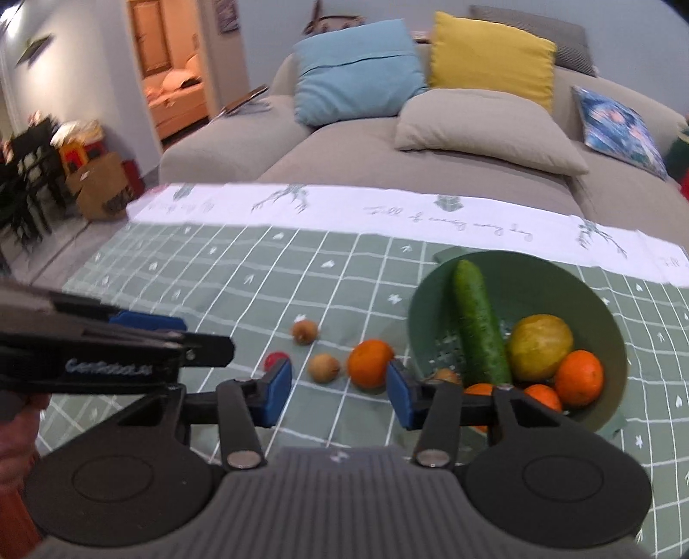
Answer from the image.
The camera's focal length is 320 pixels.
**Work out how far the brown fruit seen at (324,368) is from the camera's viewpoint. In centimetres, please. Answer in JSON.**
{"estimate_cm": 28.3}

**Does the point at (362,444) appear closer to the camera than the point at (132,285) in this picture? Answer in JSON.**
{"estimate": true}

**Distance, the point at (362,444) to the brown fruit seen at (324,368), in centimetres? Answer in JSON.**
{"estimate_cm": 7.7}

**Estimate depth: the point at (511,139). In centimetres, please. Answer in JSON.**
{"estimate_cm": 56.5}

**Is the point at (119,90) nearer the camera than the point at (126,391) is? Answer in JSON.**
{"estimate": false}

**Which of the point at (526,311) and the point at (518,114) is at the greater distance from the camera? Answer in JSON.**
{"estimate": "point at (518,114)"}

